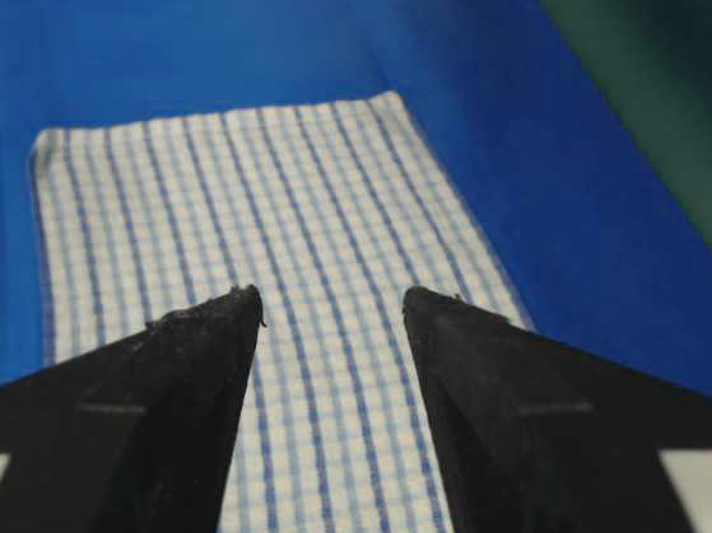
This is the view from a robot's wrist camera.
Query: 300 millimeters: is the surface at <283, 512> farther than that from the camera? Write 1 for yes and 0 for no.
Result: 1
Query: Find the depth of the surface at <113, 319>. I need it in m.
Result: I'd estimate 0.456 meters.
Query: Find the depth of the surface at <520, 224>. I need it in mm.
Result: 536 millimeters.
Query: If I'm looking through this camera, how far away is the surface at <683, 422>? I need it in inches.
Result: The surface at <683, 422> sits about 3.4 inches away.
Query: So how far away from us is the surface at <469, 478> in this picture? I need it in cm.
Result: That's 12.3 centimeters.
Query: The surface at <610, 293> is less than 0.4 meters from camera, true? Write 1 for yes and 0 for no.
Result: 0
